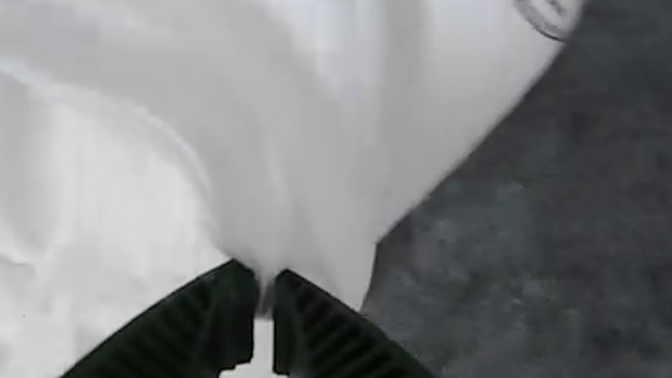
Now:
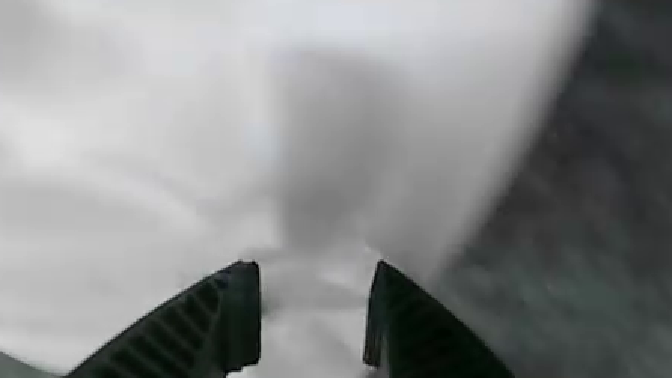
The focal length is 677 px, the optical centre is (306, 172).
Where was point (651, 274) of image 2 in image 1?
out of view
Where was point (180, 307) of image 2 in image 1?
on the gripper
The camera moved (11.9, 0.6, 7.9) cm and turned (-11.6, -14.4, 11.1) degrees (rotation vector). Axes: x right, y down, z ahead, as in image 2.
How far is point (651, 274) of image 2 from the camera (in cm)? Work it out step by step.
In image 1: out of view, so can't triangulate
Depth by eye ≈ 12.7 cm
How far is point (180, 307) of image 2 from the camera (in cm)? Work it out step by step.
In image 1: it moves with the camera, so can't triangulate
Depth by eye ≈ 11.5 cm
